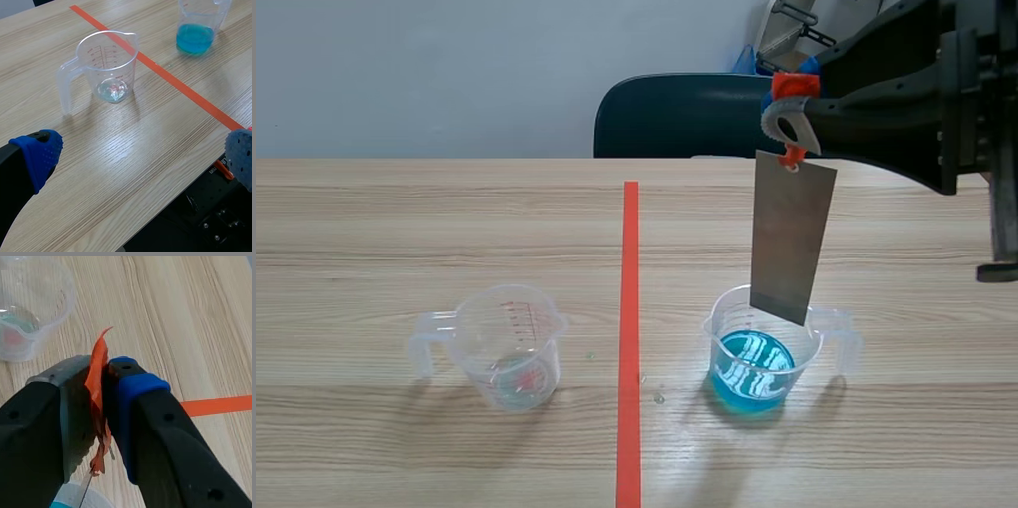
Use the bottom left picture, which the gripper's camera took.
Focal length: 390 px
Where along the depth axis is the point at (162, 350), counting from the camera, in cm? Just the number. 50.0
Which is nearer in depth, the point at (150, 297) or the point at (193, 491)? point at (193, 491)
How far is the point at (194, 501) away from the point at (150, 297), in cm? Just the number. 48.1
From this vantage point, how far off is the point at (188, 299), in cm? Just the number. 55.0
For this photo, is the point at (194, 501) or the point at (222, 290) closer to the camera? point at (194, 501)
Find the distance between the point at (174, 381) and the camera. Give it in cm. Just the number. 48.8
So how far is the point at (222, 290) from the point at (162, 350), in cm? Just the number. 16.2
